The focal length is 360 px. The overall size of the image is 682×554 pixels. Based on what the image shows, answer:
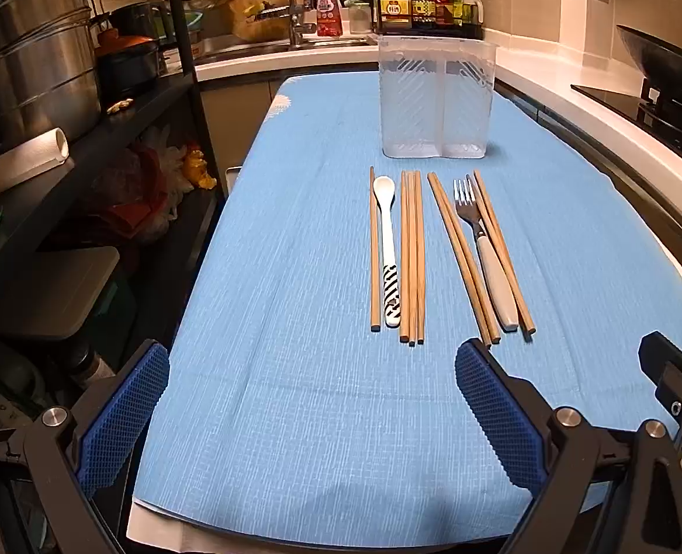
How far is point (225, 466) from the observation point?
0.18 metres

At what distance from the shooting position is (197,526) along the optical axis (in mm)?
152

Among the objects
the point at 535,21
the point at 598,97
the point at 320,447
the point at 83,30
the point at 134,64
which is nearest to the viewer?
the point at 320,447

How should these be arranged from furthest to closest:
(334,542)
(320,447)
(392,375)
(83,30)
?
(83,30) → (392,375) → (320,447) → (334,542)

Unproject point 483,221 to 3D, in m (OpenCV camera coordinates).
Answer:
(0.140, -0.051, 0.329)

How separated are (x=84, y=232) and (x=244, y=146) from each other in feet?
1.91

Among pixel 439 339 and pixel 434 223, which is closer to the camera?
pixel 439 339

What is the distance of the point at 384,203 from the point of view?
0.35 metres

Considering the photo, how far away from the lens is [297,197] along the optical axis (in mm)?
383

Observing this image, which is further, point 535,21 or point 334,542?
point 535,21

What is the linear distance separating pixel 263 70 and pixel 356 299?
0.87 metres

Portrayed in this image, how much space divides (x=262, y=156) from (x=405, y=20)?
1.09 meters

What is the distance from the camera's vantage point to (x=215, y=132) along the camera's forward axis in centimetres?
99.0

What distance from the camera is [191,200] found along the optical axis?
1.00 metres

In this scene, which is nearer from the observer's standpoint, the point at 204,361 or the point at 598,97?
the point at 204,361

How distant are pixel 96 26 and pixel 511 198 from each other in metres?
0.81

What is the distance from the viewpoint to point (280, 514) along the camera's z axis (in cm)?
15.7

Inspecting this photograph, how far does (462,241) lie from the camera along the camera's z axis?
306mm

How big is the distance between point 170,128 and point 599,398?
3.839ft

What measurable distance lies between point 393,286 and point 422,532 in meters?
0.17

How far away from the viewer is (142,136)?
880 millimetres

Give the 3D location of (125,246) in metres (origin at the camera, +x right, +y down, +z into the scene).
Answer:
(-0.452, -0.056, 0.658)

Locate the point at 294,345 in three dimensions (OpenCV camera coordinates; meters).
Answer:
(-0.031, 0.047, 0.240)
